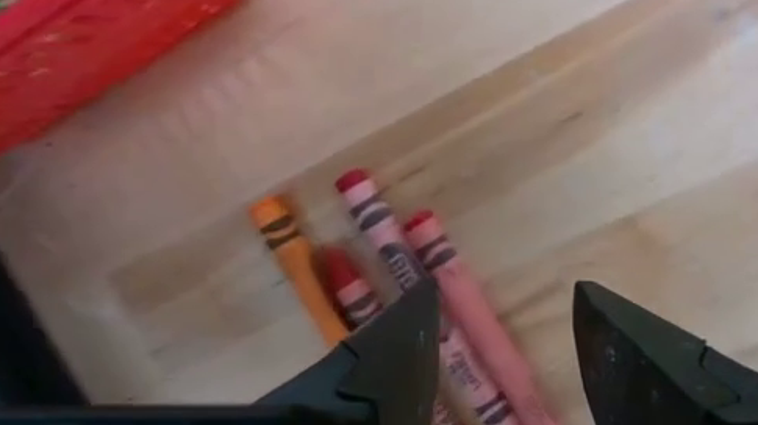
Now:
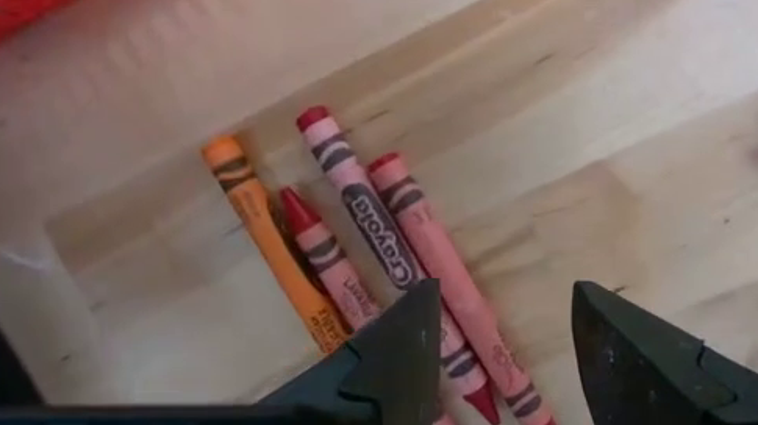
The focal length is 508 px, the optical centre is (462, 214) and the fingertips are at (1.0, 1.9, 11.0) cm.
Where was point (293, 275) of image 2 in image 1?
[334, 328]
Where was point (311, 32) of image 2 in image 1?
[350, 97]
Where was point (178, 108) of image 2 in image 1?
[228, 171]
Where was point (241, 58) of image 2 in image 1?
[285, 124]
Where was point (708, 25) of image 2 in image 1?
[738, 82]
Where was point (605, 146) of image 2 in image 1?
[635, 201]
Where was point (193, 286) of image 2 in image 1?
[242, 334]
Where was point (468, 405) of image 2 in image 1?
out of view
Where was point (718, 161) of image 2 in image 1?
[750, 216]
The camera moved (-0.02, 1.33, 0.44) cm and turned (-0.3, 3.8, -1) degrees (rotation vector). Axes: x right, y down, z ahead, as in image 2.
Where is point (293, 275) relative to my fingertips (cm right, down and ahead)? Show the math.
Match in image 1: (334, 328)
Lens distortion: small
With the camera's turn undone = (334, 328) rotated by (0.3, -3.8, 1) degrees = (296, 325)
Parallax in y = 325 - 275 = 50 px
Pixels from centre = 325 - 214 = 111 px
Depth = (focal length × move down - pixels from centre × move ahead) / parallax = (508 × 1.33 - 111 × 0.44) / 50 = (675.64 - 48.84) / 50 = 626.8 / 50 = 12.5 cm
Right of the camera = (x - centre x) × depth / focal length = (293 - 462) × 12.5 / 508 = -4.2 cm
Down from the camera = (y - centre y) × depth / focal length = (275 - 214) × 12.5 / 508 = 1.5 cm
Offset = (right, down, depth) - fingertips = (-4.2, 1.5, 12.5) - (1.0, 1.9, 11.0) = (-5.2, -0.4, 1.5) cm
Would the fingertips close on that exact spot? no
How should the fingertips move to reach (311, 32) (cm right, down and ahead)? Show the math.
Match in image 1: (350, 97)
Lens distortion: small
With the camera's turn undone = (350, 97) rotated by (0.3, -3.8, 1) degrees = (316, 90)
Parallax in y = 90 - 32 = 58 px
Pixels from centre = 90 - 214 = -124 px
Depth = (focal length × move down - pixels from centre × move ahead) / parallax = (508 × 1.33 - (-124) × 0.44) / 58 = (675.64 - (-54.56)) / 58 = 730.2 / 58 = 12.6 cm
Right of the camera = (x - centre x) × depth / focal length = (311 - 462) × 12.6 / 508 = -3.7 cm
Down from the camera = (y - centre y) × depth / focal length = (32 - 214) × 12.6 / 508 = -4.5 cm
Offset = (right, down, depth) - fingertips = (-3.7, -4.5, 12.6) - (1.0, 1.9, 11.0) = (-4.7, -6.4, 1.6) cm
Would the fingertips close on that exact spot? no
